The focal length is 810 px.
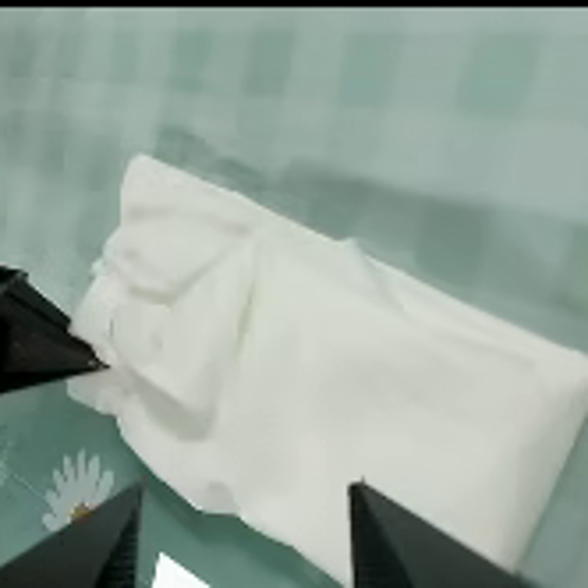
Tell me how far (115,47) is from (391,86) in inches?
10.19

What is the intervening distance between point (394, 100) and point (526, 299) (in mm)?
125

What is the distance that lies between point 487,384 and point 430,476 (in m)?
0.05

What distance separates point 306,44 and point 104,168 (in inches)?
7.99

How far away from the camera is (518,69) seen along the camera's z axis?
37.6 cm

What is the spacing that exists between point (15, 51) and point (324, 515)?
0.49 meters

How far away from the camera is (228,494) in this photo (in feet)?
1.53

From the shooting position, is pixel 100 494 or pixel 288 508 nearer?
pixel 288 508

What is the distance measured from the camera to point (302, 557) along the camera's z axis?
448mm

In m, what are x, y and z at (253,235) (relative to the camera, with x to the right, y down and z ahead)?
(-0.024, -0.034, 0.472)

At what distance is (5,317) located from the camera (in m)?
0.47

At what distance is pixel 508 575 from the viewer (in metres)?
0.14

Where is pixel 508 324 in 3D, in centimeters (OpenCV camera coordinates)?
(9.5, 1.4, 36.9)

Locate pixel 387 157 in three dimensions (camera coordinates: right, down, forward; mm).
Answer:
(47, -69, 423)

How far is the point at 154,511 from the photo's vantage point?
54.0 cm

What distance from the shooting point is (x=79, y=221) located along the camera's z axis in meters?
0.62

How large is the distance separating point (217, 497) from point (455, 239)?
0.20 m

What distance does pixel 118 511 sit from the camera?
6.65 inches

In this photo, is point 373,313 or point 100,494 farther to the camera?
point 100,494

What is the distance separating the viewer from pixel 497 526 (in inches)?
14.07

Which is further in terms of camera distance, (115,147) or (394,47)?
(115,147)
